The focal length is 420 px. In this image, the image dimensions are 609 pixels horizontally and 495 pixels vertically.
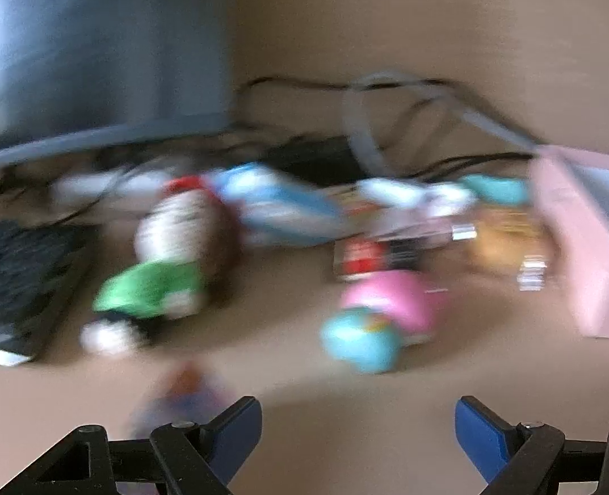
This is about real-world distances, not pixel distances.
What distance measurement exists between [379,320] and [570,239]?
17.7 cm

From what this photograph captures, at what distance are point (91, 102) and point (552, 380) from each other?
415 mm

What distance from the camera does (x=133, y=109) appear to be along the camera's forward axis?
32.9 centimetres

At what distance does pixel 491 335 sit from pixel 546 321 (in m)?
0.047

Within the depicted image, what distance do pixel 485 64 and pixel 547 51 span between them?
73 millimetres

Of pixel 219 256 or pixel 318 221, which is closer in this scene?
pixel 219 256

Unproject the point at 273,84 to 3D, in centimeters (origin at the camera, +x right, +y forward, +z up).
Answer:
(-3.8, 44.5, 18.0)

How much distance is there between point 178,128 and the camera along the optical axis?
1.071ft

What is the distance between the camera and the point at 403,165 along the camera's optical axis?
465 mm

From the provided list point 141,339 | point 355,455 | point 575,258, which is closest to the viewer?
point 355,455

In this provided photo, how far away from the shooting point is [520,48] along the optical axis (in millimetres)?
374

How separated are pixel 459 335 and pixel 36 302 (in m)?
0.286

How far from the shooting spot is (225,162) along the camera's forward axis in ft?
1.626

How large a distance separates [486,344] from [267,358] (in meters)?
0.133

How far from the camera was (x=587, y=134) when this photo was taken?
0.401 metres

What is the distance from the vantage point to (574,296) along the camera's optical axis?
0.848ft

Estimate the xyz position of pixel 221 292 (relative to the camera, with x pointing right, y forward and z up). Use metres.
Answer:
(-0.060, 0.302, -0.031)

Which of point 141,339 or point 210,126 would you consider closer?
point 141,339

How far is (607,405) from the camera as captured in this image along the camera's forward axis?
0.185 metres

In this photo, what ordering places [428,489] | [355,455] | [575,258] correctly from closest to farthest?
1. [428,489]
2. [355,455]
3. [575,258]

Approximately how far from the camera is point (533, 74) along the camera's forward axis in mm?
385

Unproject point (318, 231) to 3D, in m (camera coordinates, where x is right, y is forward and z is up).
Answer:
(0.010, 0.306, 0.012)
